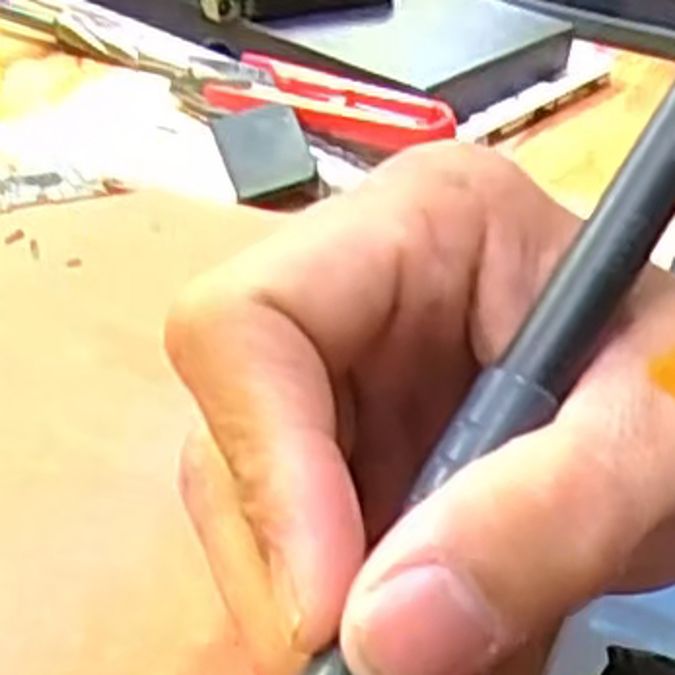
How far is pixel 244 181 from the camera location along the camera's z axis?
36.3 cm

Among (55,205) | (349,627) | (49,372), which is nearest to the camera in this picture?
(349,627)

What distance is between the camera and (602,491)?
14.5 cm

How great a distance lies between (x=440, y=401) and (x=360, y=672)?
0.065 meters

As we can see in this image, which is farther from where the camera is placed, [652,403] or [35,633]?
[35,633]

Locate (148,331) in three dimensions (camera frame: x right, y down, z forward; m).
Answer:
(-0.045, -0.001, 0.290)

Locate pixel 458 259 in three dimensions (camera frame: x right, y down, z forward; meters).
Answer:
(0.018, -0.011, 0.176)

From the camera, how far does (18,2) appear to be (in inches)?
18.64

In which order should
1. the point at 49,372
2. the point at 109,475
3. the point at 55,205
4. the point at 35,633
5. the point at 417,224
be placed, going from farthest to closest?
the point at 55,205, the point at 49,372, the point at 109,475, the point at 35,633, the point at 417,224

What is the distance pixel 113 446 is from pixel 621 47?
12.80 inches

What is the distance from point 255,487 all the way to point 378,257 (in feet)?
0.124

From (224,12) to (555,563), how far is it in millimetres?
322

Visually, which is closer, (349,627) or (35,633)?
(349,627)

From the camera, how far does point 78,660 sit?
0.675 feet

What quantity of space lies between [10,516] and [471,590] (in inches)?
4.66

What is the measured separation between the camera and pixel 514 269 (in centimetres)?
17.8

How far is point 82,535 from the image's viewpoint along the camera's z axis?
230mm

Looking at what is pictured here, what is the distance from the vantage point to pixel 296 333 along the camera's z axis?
0.535 feet

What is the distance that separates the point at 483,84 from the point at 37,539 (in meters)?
0.259

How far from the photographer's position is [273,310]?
0.162 metres

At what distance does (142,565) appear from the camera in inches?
8.81

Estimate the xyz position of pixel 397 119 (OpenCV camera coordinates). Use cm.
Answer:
(1.9, -6.6, 37.3)

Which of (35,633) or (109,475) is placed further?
(109,475)
